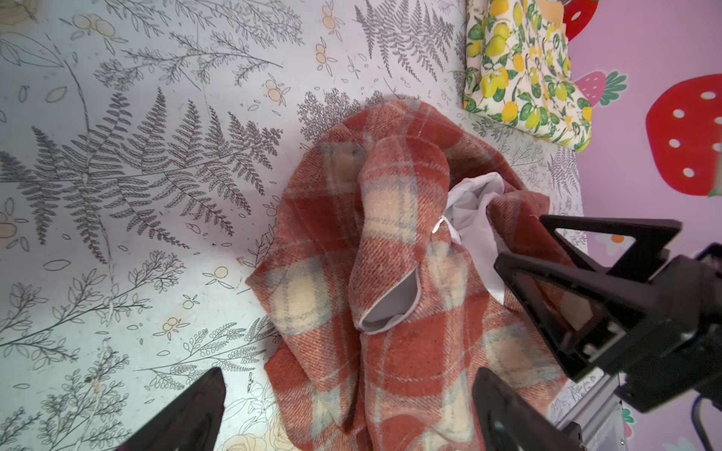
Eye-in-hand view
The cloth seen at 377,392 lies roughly 7.7cm from the fingertips.
